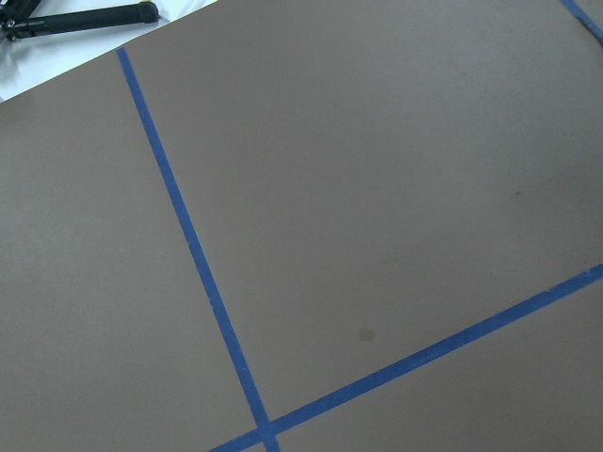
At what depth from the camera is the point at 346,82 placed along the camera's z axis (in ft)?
1.34

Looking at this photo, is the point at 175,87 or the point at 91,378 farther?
the point at 175,87

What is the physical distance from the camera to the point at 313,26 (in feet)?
1.42

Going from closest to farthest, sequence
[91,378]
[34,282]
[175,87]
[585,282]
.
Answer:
[585,282] < [91,378] < [34,282] < [175,87]

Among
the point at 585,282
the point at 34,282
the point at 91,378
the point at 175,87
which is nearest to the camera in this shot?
the point at 585,282

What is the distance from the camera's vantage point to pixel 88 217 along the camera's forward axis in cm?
40.3

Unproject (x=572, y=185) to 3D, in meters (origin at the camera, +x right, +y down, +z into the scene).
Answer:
(0.216, -0.034, 0.349)

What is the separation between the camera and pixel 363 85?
0.40m

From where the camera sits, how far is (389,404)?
320mm

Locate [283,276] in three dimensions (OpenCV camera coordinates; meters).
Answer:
(-0.016, 0.039, 0.360)

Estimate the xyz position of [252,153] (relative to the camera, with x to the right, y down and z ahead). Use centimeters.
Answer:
(-4.5, -6.8, 39.9)

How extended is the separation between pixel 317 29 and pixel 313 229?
206 millimetres

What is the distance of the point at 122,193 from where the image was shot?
405 millimetres

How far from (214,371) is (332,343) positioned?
0.313 feet

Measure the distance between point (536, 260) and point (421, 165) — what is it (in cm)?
11.7

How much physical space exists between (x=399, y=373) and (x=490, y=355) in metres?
0.07

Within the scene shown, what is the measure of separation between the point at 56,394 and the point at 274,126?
29.3 centimetres

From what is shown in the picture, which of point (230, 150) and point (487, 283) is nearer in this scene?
point (487, 283)

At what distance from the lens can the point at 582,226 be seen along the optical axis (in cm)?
33.9

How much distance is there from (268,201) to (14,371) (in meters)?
0.26

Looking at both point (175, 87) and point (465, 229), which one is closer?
point (465, 229)

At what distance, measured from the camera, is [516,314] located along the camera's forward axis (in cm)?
32.6

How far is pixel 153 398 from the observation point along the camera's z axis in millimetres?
345
